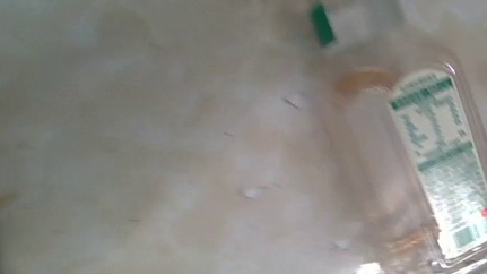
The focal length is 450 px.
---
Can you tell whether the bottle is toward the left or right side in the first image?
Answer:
right
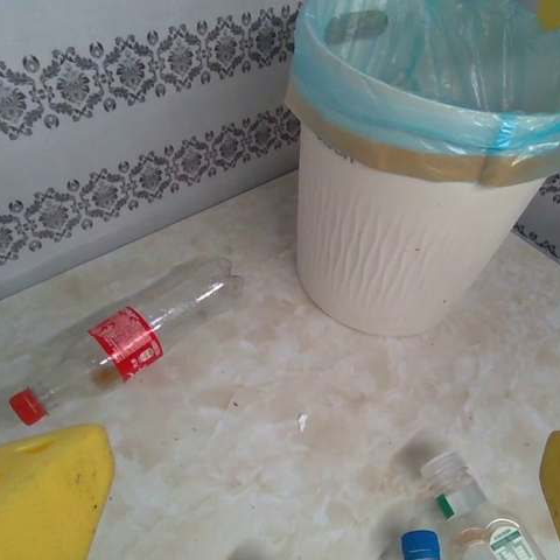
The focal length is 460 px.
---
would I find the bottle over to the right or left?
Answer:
left
